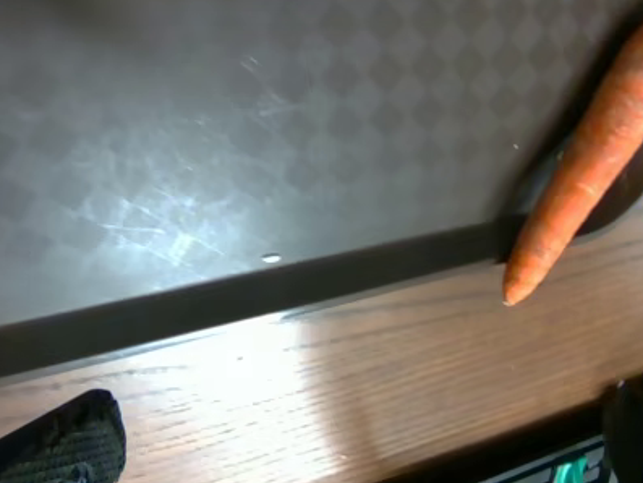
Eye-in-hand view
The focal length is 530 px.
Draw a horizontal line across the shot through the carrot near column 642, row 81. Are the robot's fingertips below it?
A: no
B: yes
B: yes
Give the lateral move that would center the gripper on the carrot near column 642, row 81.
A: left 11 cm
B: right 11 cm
B: right 11 cm
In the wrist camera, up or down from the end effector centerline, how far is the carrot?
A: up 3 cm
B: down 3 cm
A: up 3 cm
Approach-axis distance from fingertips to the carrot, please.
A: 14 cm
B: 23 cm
A: 14 cm
